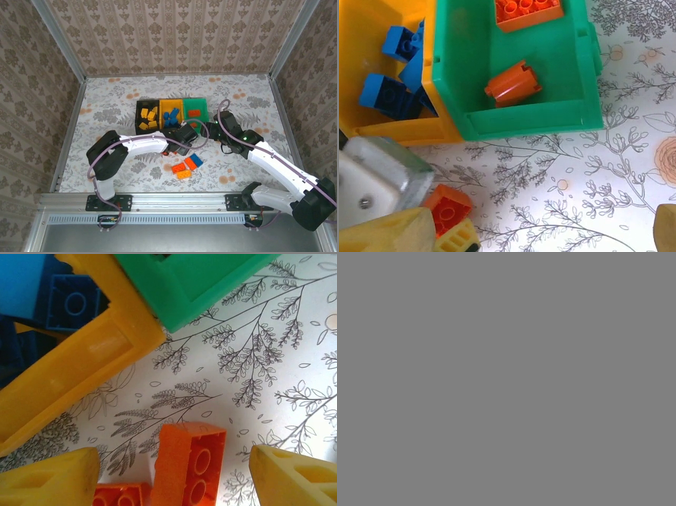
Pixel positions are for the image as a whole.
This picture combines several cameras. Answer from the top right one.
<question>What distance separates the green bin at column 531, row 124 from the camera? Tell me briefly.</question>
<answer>The green bin at column 531, row 124 is at a depth of 23.7 centimeters.</answer>
